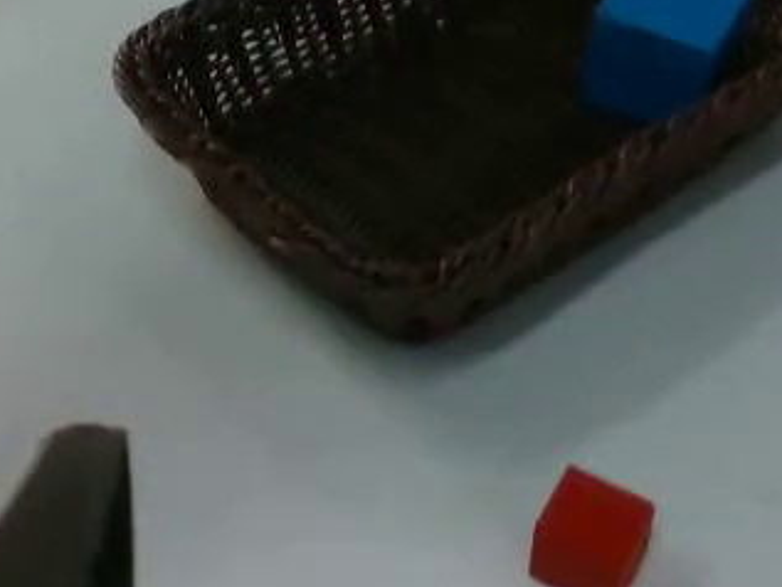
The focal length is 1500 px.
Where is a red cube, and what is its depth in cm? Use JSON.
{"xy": [590, 541], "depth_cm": 46.1}
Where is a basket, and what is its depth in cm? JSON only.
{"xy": [146, 65], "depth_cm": 60.9}
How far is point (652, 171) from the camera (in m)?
0.552
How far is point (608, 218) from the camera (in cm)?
57.4
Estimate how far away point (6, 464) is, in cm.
53.7
